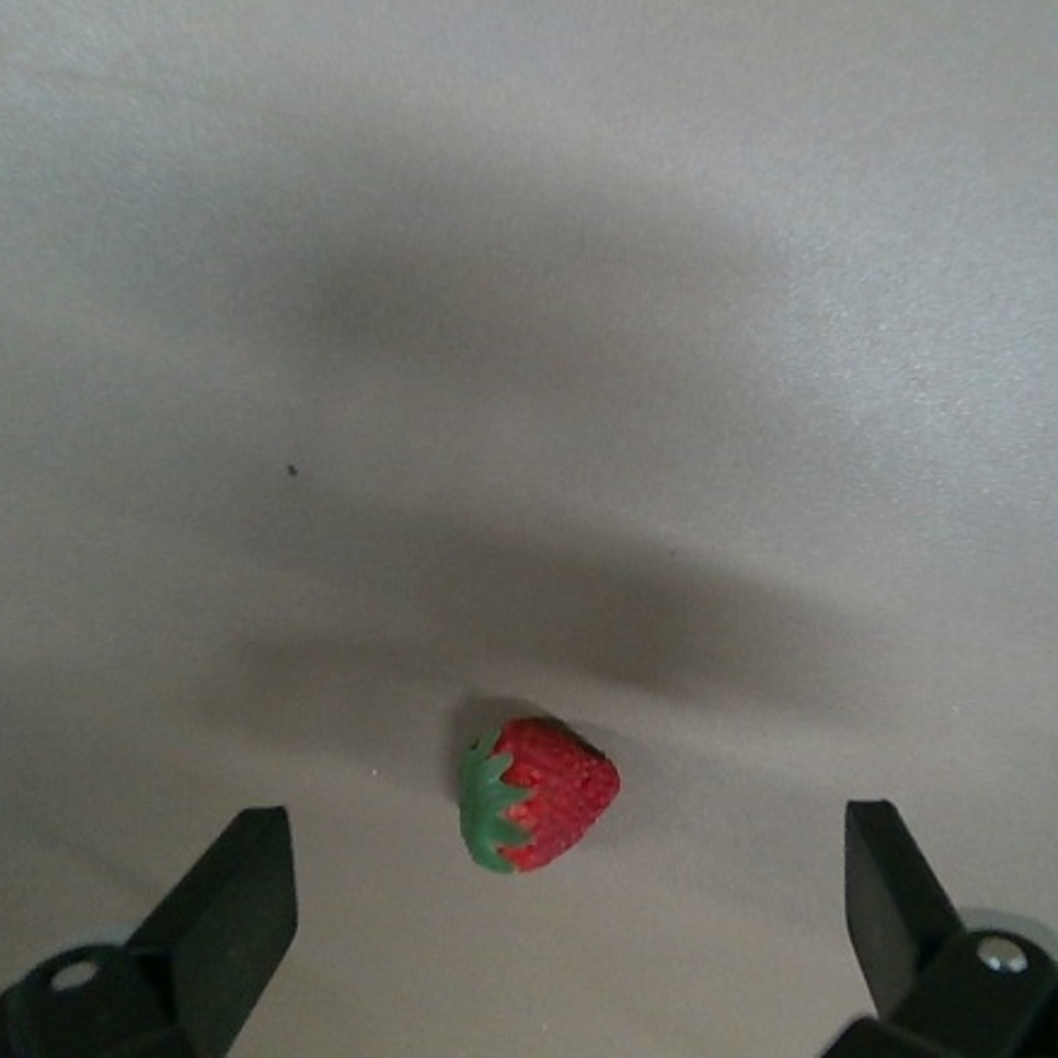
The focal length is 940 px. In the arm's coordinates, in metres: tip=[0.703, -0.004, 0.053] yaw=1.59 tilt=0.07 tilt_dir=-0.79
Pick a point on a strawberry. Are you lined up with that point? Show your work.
Strawberry: pixel (538, 785)
Going straight down, the gripper lands at: (595, 699)
Gap right in the picture ≈ -0.010 m
Gap up in the picture ≈ -0.009 m
Picture right, in the arm's axes = (cos(yaw), sin(yaw)) = (cos(1.59), sin(1.59)) = (-0.019, 1.000)
Picture up, in the arm's axes = (-sin(yaw), cos(yaw)) = (-1.000, -0.019)
Move = gap right * picture right + gap up * picture up = -0.010 * (-0.019, 1.000) + (-0.009) * (-1.000, -0.019) = (0.009, -0.010) m
New position = tip + move = (0.703, -0.004) + (0.009, -0.010) = (0.712, -0.014) m
Length of the move = sqrt(0.009^2 + (-0.010)^2) = 0.013 m
Lined up (within 0.02 m)? 0.013 < 0.02, so yes
